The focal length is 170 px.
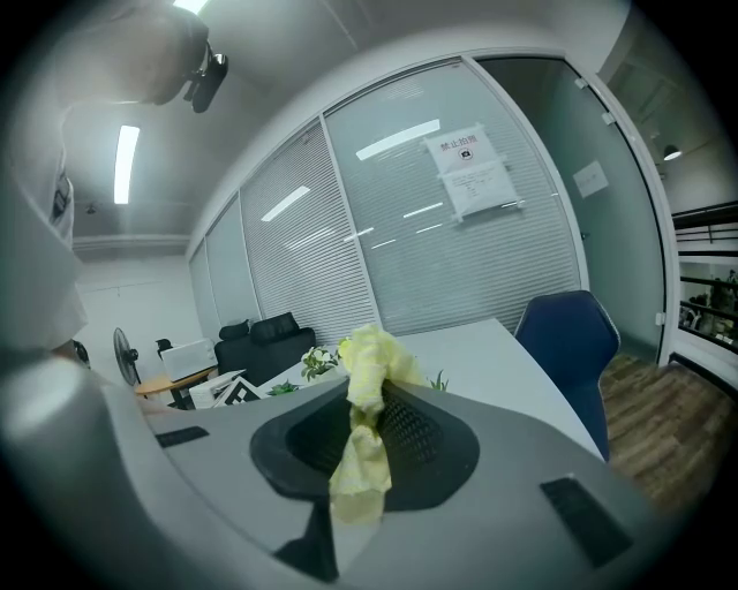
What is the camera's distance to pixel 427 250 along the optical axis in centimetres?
83.1

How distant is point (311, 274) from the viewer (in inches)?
44.78

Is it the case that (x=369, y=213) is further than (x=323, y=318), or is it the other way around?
(x=323, y=318)

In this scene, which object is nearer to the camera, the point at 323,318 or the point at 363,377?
the point at 363,377

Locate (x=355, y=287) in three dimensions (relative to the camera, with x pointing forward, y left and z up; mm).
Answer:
(1013, 62, 31)

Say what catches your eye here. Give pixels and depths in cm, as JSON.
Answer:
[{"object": "cloth", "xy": [366, 399], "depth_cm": 8.9}]

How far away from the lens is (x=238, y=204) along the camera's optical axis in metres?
1.475

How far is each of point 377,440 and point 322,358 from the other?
1.590 feet

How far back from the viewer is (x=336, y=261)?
1.048 metres

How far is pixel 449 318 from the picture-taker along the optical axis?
2.697 ft

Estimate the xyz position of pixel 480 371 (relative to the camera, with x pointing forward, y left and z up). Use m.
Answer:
(0.396, -0.306, -0.213)

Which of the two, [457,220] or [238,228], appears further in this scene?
[238,228]

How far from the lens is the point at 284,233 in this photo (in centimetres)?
120.9

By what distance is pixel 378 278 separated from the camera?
957mm

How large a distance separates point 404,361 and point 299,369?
0.830 meters

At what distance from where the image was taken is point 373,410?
90 mm

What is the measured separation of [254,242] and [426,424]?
1753mm

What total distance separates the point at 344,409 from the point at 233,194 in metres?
2.277
